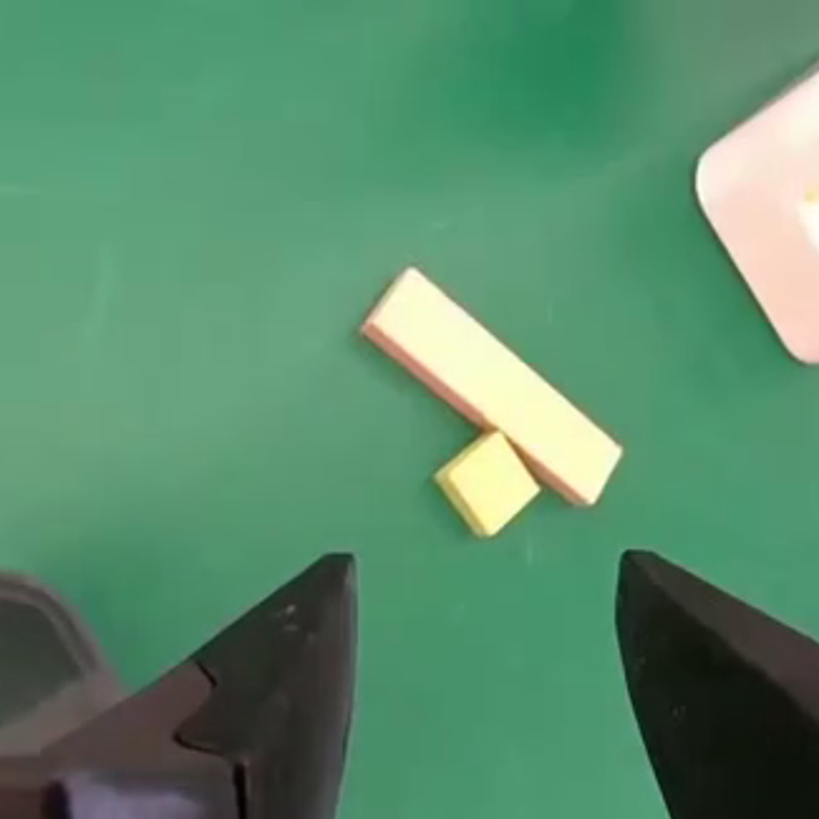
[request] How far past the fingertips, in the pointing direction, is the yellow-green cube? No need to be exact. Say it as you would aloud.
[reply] twenty centimetres
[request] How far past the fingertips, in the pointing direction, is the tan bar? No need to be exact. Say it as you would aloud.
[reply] twenty-two centimetres
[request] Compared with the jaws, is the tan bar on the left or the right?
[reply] right
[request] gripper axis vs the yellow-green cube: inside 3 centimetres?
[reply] no
